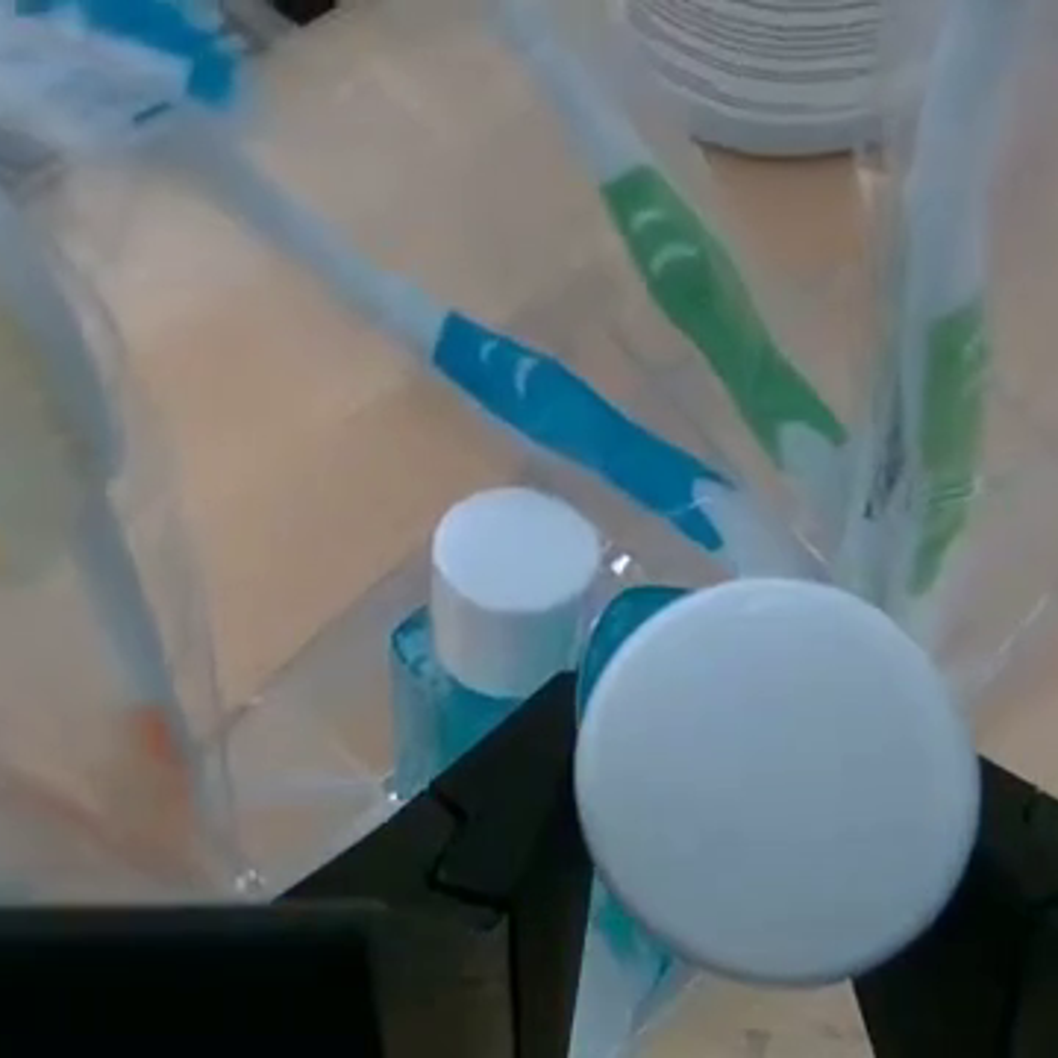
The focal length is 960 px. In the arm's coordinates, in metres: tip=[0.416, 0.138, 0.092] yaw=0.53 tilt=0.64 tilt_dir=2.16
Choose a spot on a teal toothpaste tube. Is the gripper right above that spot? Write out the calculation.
Teal toothpaste tube: pixel (774, 777)
Going straight down, the gripper lands at: (695, 704)
Gap right in the picture ~ 0.003 m
Gap up in the picture ~ -0.010 m
Picture right, in the arm's axes = (cos(yaw), sin(yaw)) = (cos(0.53), sin(0.53)) = (0.863, 0.506)
Picture up, in the arm's axes = (-sin(yaw), cos(yaw)) = (-0.506, 0.863)
Move = gap right * picture right + gap up * picture up = 0.003 * (0.863, 0.506) + (-0.010) * (-0.506, 0.863) = (0.008, -0.007) m
New position = tip + move = (0.416, 0.138) + (0.008, -0.007) = (0.424, 0.131) m
Length of the move = sqrt(0.008**2 + (-0.007)**2) = 0.011 m
Lined up (within 0.02 m)? 0.011 < 0.02, so yes
